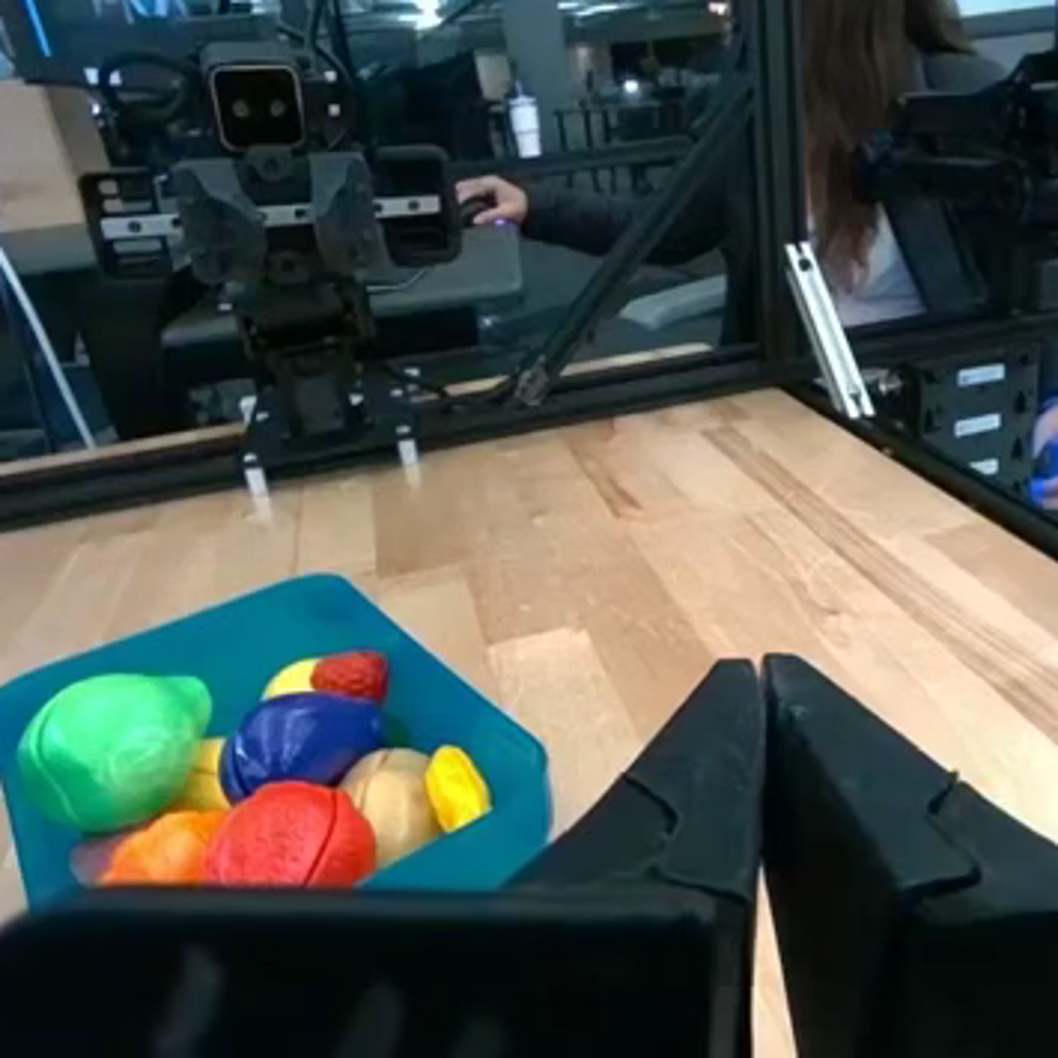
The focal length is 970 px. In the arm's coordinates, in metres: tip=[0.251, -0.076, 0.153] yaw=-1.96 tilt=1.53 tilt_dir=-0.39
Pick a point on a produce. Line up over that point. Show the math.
Produce: at (275, 800)
Spot straight below the gripper: below the image
Error right in the image ≈ -0.127 m
Error up in the image ≈ 0.121 m
Image right, in the arm's axes = (cos(yaw), sin(yaw)) = (cos(-1.96), sin(-1.96)) = (-0.379, -0.925)
Image up, in the arm's axes = (-sin(yaw), cos(yaw)) = (0.925, -0.379)
Move = error right × image right + error up × image up = -0.127 × (-0.379, -0.925) + 0.121 × (0.925, -0.379) = (0.160, 0.072) m
Target = tip + move = (0.251, -0.076) + (0.160, 0.072) = (0.411, -0.004) m
Length of the move = √(0.160² + 0.072²) = 0.175 m
Lined up already (within 0.02 m)? 0.175 ≥ 0.02, so no
